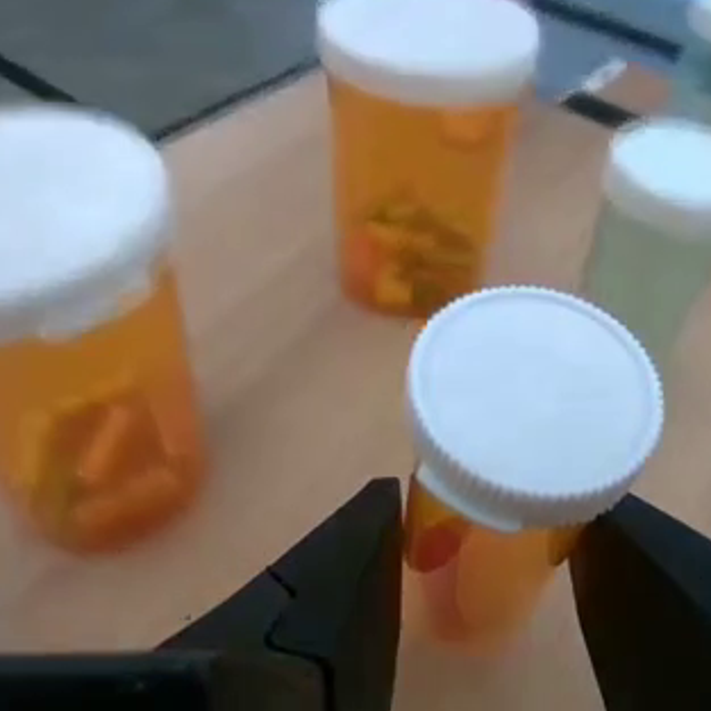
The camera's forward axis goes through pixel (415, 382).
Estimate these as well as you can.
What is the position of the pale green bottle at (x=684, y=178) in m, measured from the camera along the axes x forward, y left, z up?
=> (0.124, -0.045, 0.034)
